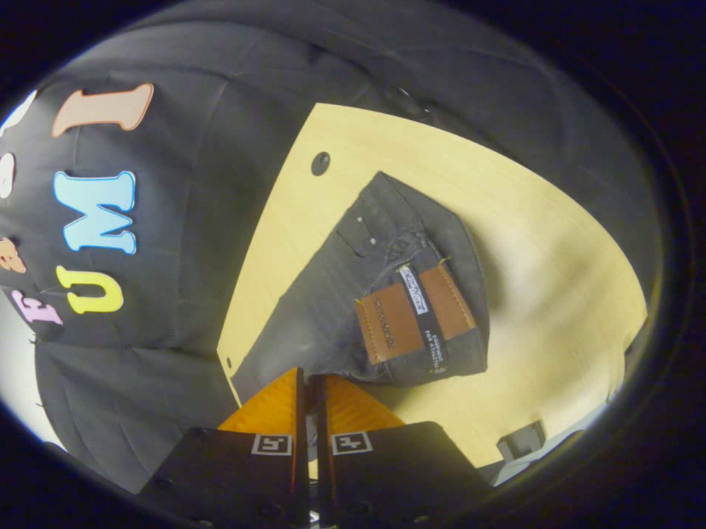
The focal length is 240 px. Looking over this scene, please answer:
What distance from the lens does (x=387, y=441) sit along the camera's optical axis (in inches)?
2.44

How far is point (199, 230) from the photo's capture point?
700 mm

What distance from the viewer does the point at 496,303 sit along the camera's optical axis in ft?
0.763

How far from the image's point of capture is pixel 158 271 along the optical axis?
700 mm

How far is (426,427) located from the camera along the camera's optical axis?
0.225 feet

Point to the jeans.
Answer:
(396, 242)

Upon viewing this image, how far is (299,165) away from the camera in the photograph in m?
0.520

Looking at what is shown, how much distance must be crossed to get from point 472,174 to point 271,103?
596mm

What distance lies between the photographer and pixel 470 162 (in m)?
0.252

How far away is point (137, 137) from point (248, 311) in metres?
0.726

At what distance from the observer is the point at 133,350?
876 mm

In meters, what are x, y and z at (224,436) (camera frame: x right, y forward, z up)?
(-0.041, 0.055, -0.069)

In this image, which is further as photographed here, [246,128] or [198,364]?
[198,364]

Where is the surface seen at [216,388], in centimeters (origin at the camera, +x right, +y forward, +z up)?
(-80.9, 113.3, -86.7)

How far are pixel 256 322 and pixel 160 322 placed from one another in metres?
0.669

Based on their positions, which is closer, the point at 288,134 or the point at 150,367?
the point at 288,134

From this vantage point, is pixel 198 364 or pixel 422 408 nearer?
pixel 422 408

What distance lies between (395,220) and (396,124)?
0.626 ft

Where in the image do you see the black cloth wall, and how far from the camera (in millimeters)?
(168, 308), 849 millimeters
